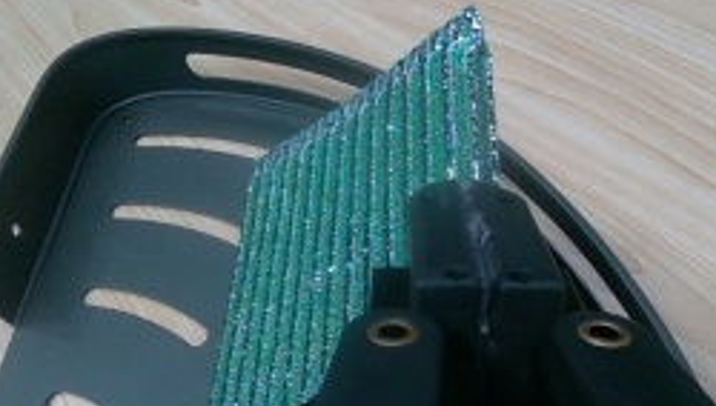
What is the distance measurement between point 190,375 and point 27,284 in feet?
0.268

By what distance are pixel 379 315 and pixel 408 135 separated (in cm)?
7.5

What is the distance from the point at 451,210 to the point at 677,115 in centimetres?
19.4

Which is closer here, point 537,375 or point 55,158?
point 537,375

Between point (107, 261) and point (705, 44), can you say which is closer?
point (107, 261)

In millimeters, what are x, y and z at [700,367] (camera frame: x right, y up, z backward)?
(106, -51, -185)

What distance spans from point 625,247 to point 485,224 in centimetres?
14.5

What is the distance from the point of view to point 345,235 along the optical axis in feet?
0.500

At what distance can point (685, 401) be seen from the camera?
0.192ft

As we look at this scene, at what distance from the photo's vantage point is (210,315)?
0.744 ft

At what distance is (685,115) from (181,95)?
0.225 metres

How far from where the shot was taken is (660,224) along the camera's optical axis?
21.8cm

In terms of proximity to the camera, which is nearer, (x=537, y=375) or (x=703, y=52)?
(x=537, y=375)

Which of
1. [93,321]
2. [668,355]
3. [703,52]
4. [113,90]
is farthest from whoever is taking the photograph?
[113,90]

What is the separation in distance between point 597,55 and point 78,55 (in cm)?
22.9

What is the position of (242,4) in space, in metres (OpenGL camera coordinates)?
(-0.063, 0.110, -0.350)

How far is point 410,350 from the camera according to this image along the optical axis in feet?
0.229

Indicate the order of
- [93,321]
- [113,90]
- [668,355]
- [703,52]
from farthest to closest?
[113,90] → [703,52] → [93,321] → [668,355]

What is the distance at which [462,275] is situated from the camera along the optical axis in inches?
3.15

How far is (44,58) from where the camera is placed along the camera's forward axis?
13.80 inches

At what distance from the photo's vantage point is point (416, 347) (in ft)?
0.230

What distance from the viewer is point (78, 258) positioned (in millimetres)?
253

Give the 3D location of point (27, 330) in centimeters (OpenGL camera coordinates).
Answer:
(-12.1, -4.7, -23.7)
